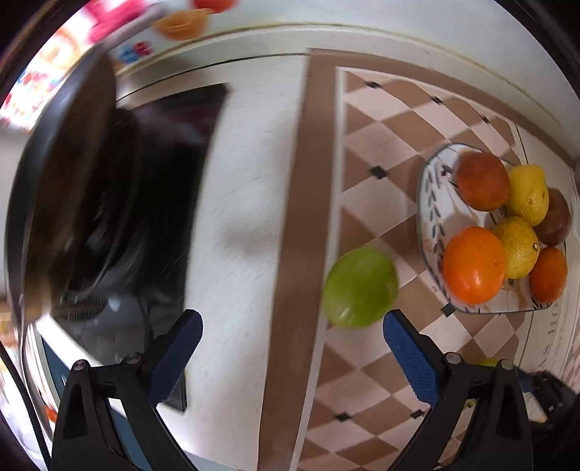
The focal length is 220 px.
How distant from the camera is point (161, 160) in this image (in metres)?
0.215

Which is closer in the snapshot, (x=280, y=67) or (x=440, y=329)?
(x=440, y=329)

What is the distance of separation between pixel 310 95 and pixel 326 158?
85mm

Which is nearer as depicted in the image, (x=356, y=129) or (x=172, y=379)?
(x=172, y=379)

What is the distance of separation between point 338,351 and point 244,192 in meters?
0.169

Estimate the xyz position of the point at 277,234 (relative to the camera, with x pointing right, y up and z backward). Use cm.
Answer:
(-1.2, 1.0, -19.3)

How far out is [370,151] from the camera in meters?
0.189

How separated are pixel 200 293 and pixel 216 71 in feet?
0.949

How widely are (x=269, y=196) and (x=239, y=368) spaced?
0.547ft

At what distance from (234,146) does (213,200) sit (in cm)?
6.1

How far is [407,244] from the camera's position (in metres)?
0.178

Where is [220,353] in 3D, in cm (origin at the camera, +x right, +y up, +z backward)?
(-7.0, -10.5, -19.1)

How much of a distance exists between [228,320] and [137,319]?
0.122 metres

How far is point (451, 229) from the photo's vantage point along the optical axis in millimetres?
165

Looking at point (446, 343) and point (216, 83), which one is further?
point (216, 83)

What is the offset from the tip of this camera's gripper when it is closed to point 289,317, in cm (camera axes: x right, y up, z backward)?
(-0.2, -2.7, -5.5)

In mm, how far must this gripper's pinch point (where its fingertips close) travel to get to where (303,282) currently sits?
57

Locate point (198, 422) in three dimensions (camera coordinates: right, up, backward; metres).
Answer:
(-0.113, -0.213, -0.187)

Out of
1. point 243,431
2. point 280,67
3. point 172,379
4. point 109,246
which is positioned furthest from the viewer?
point 280,67

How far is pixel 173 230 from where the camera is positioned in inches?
8.04

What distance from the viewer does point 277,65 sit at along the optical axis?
0.213 m

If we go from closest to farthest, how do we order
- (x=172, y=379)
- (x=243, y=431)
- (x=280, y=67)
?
(x=172, y=379)
(x=243, y=431)
(x=280, y=67)

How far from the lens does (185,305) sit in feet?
0.658

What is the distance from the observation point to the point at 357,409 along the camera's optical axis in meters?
0.169

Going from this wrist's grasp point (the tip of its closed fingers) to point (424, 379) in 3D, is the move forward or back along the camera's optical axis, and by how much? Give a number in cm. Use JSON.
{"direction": "back", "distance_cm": 6.9}

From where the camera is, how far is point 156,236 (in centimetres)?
20.6

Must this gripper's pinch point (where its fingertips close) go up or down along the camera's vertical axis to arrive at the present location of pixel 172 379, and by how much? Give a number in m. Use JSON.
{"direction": "down", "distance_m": 0.020}
